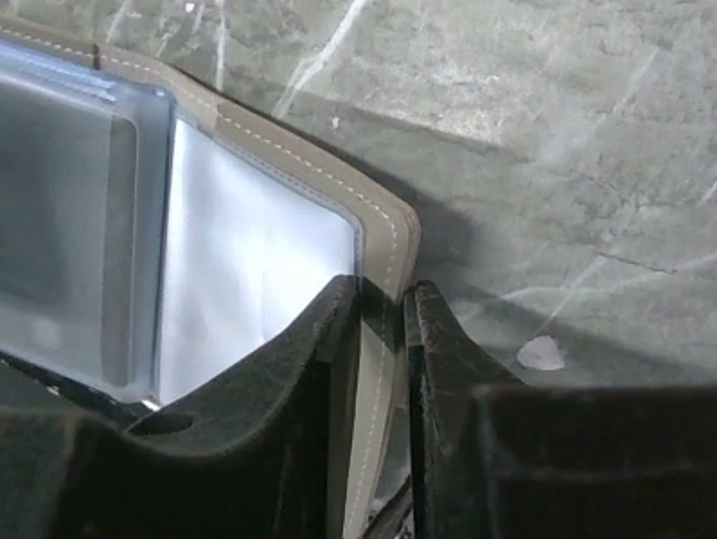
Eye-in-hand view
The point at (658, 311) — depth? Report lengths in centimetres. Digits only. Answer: 13.9
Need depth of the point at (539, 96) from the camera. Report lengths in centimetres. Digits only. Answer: 13.2
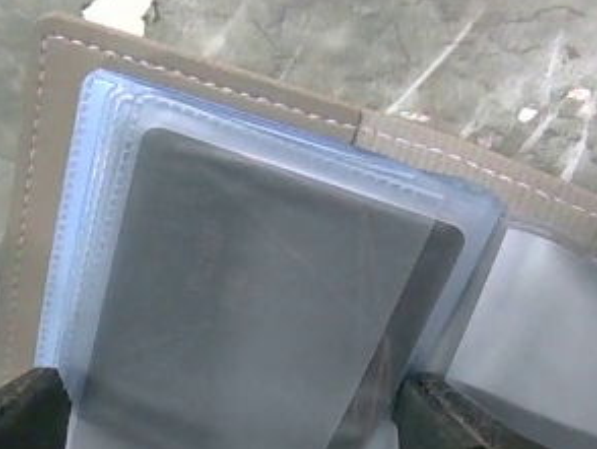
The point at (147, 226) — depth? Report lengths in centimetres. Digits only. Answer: 13.1
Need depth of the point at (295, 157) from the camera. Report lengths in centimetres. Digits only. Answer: 12.6
